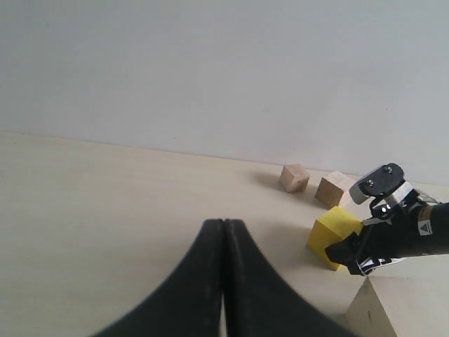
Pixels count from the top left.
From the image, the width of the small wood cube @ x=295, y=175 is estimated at 5.6 cm.
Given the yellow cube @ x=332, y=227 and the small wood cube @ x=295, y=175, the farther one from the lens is the small wood cube.
